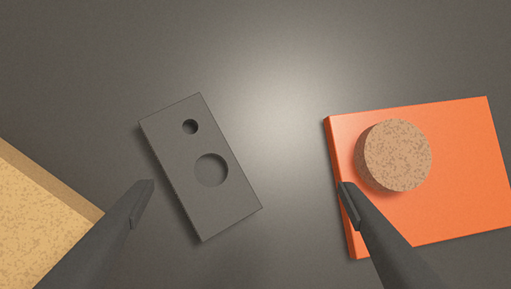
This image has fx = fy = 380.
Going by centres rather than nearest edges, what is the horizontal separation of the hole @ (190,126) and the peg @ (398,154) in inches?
4 inches
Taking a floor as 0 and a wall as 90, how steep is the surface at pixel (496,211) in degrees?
0 degrees
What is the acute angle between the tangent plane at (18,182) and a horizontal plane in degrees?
0 degrees
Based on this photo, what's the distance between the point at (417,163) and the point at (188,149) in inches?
5 inches
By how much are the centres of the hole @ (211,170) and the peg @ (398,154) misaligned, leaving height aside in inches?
4 inches
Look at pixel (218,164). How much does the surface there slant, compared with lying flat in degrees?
0 degrees
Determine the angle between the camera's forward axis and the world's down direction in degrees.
15 degrees
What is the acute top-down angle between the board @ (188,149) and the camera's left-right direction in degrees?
61 degrees
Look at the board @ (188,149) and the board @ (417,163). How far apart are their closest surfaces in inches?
2 inches
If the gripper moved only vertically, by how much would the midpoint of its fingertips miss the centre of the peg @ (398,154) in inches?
4 inches
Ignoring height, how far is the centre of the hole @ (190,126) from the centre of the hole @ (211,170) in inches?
1 inch
